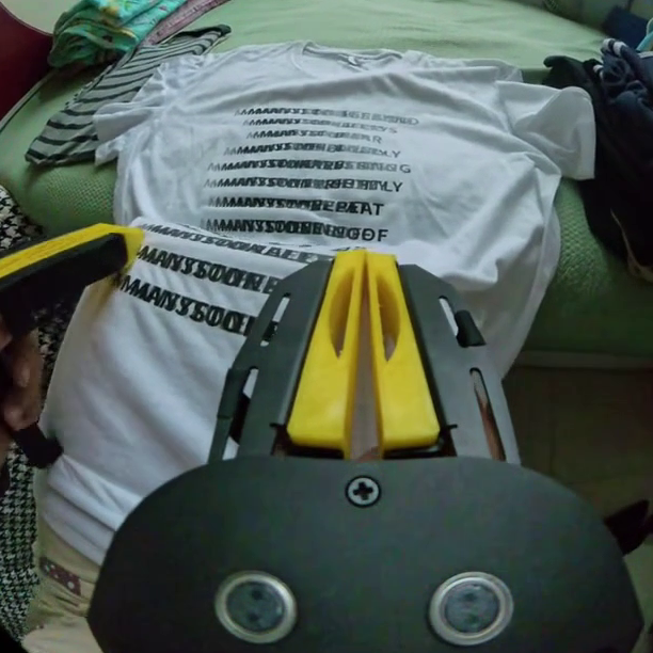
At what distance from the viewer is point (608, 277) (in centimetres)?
21.2

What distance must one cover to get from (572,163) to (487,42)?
416 mm

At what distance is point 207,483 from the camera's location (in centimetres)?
5.5

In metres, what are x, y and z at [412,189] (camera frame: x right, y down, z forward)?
(0.079, -0.127, 0.250)

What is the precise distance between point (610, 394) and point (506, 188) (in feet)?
2.447

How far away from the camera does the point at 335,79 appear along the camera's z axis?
31.6cm

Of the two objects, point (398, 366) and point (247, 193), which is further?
point (247, 193)

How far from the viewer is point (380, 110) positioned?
0.987 feet

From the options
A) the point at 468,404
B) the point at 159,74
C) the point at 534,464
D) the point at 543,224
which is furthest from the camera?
the point at 534,464

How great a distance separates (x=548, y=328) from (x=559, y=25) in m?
1.229

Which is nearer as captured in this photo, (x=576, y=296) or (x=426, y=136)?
(x=576, y=296)

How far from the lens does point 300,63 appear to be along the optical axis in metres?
0.350

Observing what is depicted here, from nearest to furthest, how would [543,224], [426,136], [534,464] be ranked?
[543,224], [426,136], [534,464]

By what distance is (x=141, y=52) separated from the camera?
40.6 centimetres

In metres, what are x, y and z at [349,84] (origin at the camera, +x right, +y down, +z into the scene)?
(0.020, -0.320, 0.313)

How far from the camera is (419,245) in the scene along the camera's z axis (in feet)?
0.772

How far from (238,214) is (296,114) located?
0.160 meters

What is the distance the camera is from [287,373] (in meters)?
0.078

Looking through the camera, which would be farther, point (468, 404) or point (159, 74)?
point (159, 74)

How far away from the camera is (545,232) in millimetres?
219

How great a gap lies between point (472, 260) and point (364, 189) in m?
0.121

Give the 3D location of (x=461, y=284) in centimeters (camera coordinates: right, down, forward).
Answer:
(10.3, -3.0, 21.1)

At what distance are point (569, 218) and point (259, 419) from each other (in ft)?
1.085
